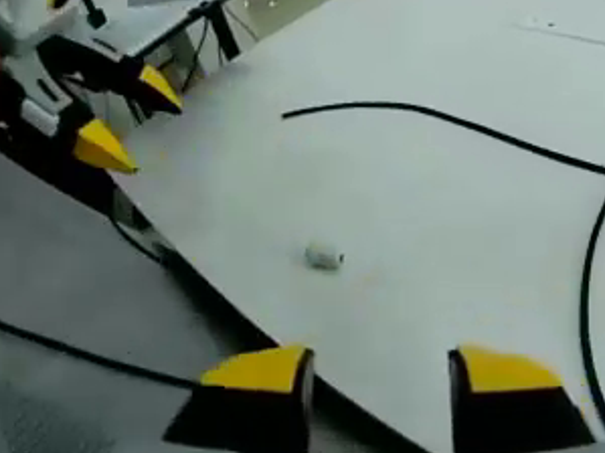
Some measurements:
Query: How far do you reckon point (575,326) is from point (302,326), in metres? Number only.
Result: 0.212
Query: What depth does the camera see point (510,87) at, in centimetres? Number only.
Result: 45.3
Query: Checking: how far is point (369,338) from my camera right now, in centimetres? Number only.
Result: 31.7
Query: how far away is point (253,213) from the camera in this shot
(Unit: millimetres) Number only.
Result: 458
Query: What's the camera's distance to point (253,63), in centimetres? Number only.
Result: 73.3
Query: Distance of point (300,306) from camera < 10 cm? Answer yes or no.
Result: no
